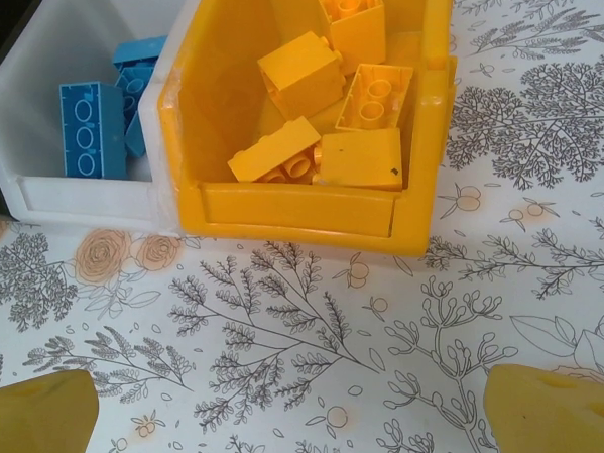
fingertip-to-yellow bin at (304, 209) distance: 9.8 centimetres
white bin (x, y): (82, 192)
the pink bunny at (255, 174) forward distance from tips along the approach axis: not found
